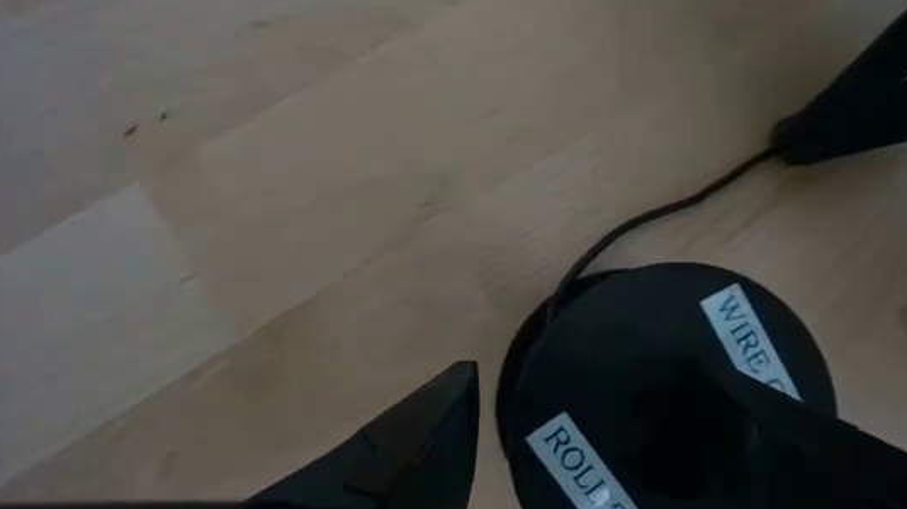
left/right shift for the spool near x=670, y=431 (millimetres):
right by 16
